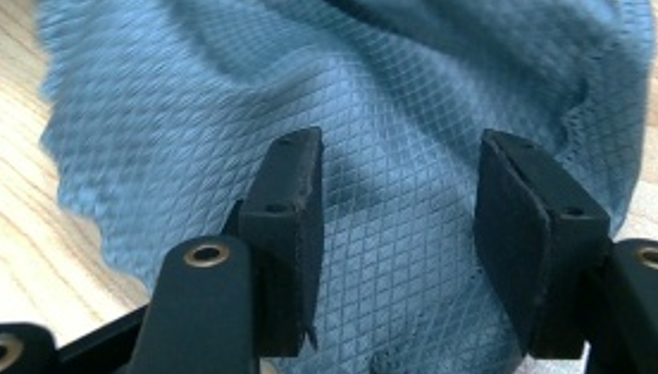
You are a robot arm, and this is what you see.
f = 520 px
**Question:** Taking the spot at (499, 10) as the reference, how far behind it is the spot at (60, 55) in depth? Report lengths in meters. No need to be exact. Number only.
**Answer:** 0.03

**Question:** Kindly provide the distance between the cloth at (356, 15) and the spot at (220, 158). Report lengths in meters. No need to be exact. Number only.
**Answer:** 0.05

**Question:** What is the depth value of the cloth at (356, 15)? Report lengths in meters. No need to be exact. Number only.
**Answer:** 0.12

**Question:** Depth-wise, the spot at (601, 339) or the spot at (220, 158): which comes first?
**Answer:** spot at (601, 339)

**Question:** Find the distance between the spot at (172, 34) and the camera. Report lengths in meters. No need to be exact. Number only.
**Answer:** 0.11

